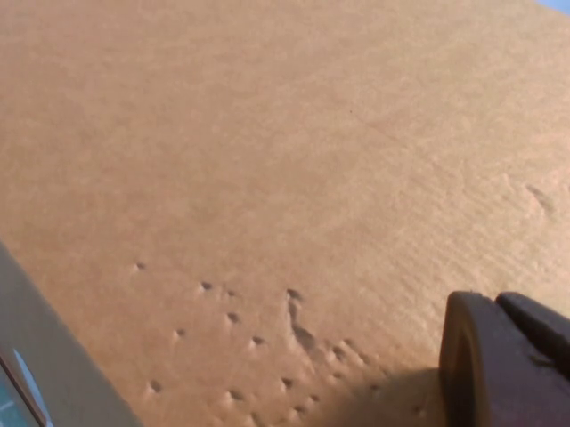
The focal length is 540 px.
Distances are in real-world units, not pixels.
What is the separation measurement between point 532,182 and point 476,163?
0.018 m

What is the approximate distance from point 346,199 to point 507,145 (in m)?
0.070

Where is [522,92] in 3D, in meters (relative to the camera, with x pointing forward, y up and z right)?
(0.216, 0.051, 0.096)

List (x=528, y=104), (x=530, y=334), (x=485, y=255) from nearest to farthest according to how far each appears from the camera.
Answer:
(x=530, y=334), (x=485, y=255), (x=528, y=104)

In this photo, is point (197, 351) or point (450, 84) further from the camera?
point (450, 84)

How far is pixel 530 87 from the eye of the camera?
22.0 centimetres

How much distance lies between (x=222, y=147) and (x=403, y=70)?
8.9 centimetres

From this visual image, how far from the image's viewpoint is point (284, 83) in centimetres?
20.0

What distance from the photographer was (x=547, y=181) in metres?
0.179

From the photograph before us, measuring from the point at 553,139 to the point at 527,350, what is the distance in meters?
0.130

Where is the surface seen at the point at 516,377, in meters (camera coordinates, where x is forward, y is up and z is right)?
(0.082, -0.024, 0.036)

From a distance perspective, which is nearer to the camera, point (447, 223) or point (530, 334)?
point (530, 334)

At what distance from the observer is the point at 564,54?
0.244 m

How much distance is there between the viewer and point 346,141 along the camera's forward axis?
0.180m

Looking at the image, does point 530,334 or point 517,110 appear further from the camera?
point 517,110

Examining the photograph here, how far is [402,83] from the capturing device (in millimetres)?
210

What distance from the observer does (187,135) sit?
17.2 centimetres

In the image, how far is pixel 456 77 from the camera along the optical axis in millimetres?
218

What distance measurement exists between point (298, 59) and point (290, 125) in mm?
44

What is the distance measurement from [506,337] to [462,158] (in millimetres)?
99

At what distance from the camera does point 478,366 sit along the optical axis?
87 millimetres

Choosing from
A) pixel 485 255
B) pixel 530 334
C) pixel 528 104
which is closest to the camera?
pixel 530 334

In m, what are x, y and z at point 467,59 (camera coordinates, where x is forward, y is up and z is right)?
(0.230, 0.068, 0.079)
